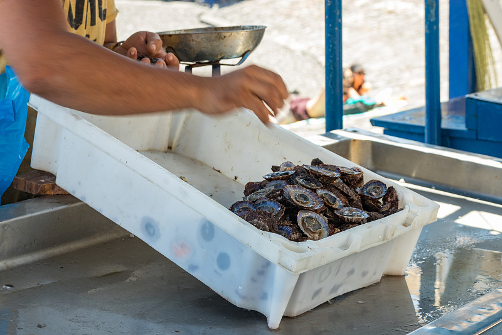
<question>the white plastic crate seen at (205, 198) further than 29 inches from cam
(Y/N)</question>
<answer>Y.</answer>
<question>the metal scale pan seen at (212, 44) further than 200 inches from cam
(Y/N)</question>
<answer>N.</answer>
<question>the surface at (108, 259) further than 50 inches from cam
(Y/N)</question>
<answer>Y.</answer>
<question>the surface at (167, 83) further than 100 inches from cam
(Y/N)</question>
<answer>N.</answer>
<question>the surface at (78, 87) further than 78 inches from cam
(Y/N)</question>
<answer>N.</answer>
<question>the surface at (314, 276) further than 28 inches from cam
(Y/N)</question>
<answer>Y.</answer>
